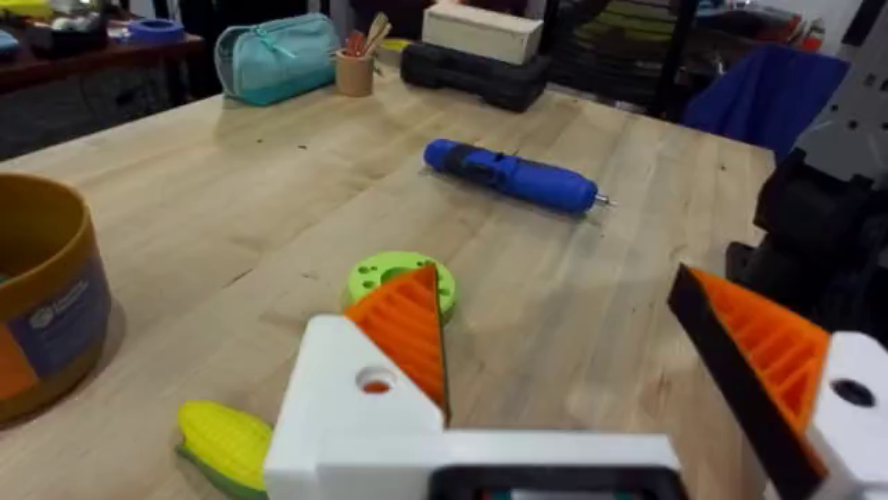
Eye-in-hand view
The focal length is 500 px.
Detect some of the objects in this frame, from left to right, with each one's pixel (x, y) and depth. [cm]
1. black plastic case: [45, 42]; 107.6 cm
2. brown plastic container: [56, 304]; 27.3 cm
3. blue tape roll: [146, 29]; 129.4 cm
4. yellow toy corn: [231, 446]; 26.9 cm
5. teal pencil case: [268, 63]; 70.8 cm
6. wooden pencil cup: [354, 75]; 78.5 cm
7. green round plastic part: [368, 274]; 41.4 cm
8. white box: [487, 34]; 85.6 cm
9. black plastic case: [501, 84]; 83.2 cm
10. blue electric screwdriver: [550, 186]; 56.7 cm
11. blue cloth: [770, 96]; 128.1 cm

